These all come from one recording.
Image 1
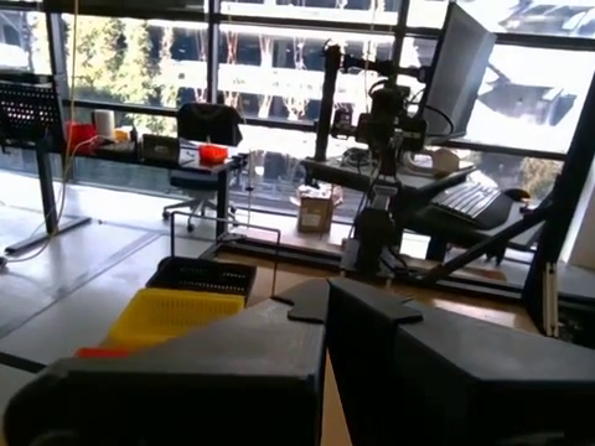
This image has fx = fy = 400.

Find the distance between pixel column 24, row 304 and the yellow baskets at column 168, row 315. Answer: 203 cm.
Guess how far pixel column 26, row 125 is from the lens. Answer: 248 cm.
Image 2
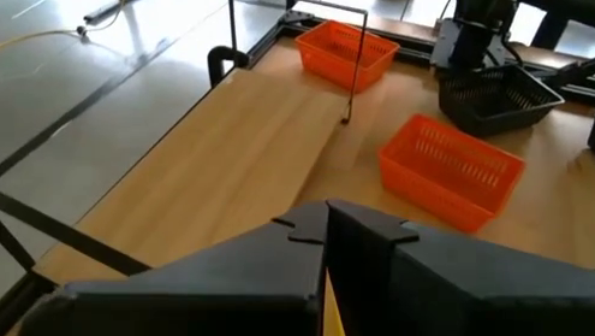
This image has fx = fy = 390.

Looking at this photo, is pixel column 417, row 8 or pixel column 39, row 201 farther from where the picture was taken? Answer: Pixel column 417, row 8.
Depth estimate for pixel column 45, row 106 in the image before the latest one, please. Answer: 244 cm.
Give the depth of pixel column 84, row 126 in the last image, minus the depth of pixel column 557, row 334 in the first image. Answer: 108 cm.
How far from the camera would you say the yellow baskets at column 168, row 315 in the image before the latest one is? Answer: 59 cm.
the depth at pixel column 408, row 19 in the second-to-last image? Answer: 291 cm.
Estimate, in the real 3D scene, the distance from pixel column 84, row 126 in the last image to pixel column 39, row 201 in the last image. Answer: 47 cm.
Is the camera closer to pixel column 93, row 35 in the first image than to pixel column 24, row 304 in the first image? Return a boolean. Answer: False
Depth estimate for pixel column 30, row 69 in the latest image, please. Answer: 216 cm.
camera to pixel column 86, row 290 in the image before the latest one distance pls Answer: 232 cm.
